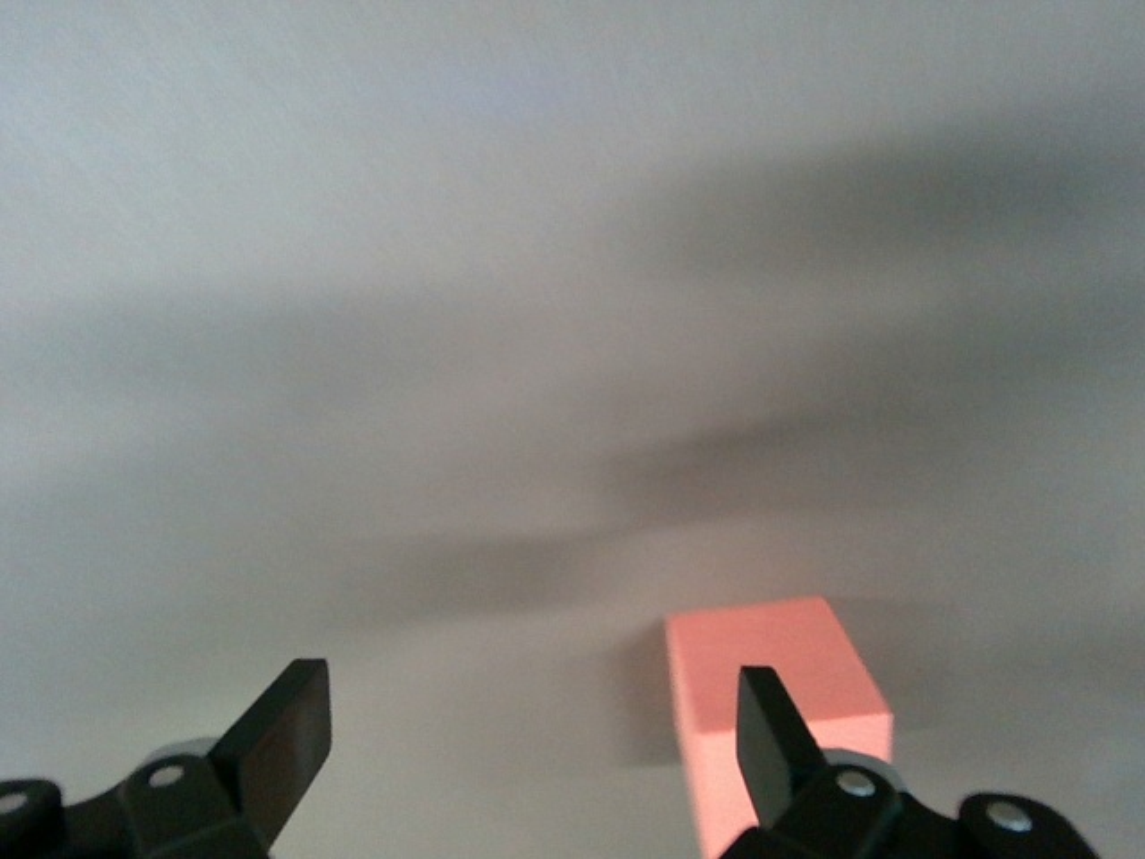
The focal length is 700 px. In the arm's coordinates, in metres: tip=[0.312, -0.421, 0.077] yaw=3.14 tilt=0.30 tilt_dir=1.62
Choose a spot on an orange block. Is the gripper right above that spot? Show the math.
Orange block: pixel (716, 673)
Going straight down, the gripper lands at: (543, 523)
Offset right in the image ≈ 0.055 m
Offset up in the image ≈ -0.036 m
Image right, in the arm's axes = (cos(yaw), sin(yaw)) = (cos(3.14), sin(3.14)) = (-1.000, 0.002)
Image up, in the arm's axes = (-sin(yaw), cos(yaw)) = (-0.002, -1.000)
Move = offset right × image right + offset up × image up = 0.055 × (-1.000, 0.002) + (-0.036) × (-0.002, -1.000) = (-0.055, 0.036) m
New position = tip + move = (0.312, -0.421) + (-0.055, 0.036) = (0.257, -0.385) m
Distance to move = √((-0.055)² + 0.036²) = 0.066 m
Lined up (within 0.02 m)? 0.066 ≥ 0.02, so no
